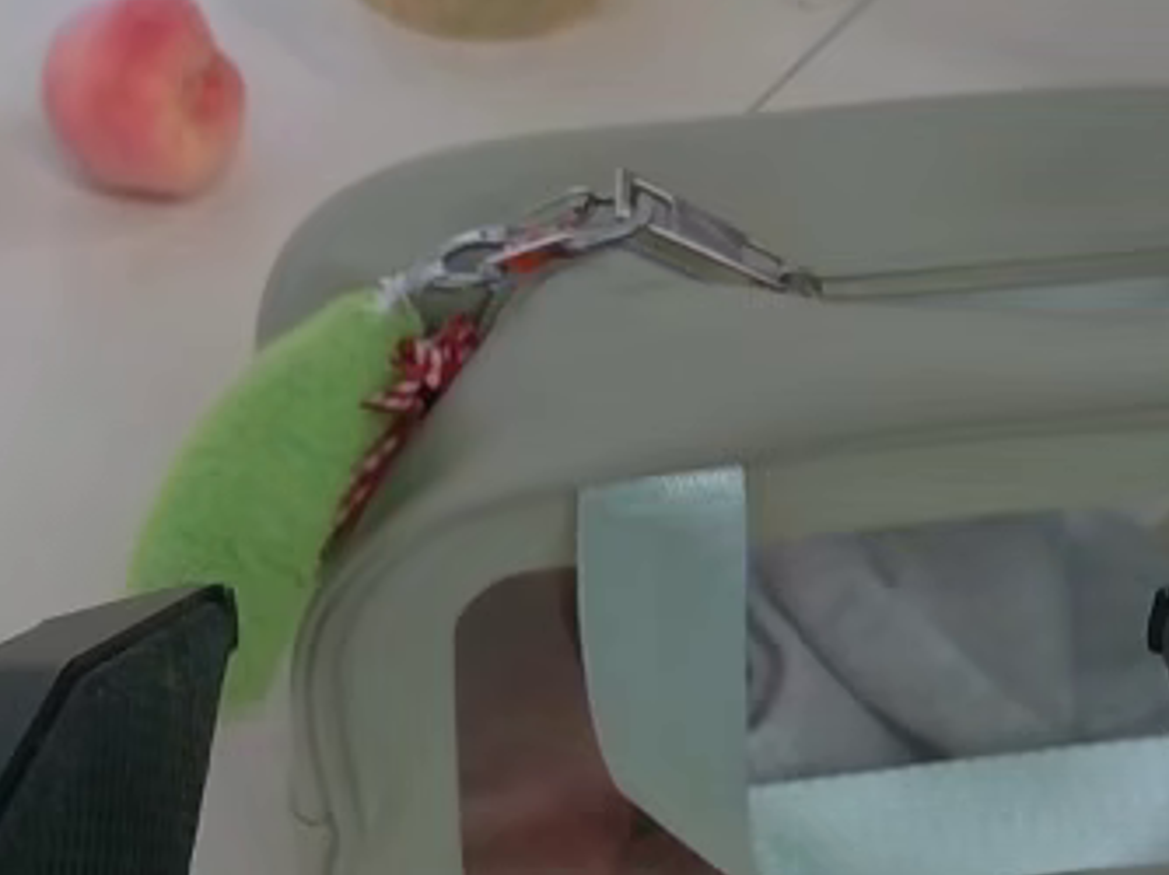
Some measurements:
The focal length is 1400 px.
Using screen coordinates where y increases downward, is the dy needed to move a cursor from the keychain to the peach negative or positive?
negative
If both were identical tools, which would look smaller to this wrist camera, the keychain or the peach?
the peach
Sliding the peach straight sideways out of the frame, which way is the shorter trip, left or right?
left
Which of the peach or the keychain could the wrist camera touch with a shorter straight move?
the keychain
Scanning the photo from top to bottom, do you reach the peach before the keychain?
yes
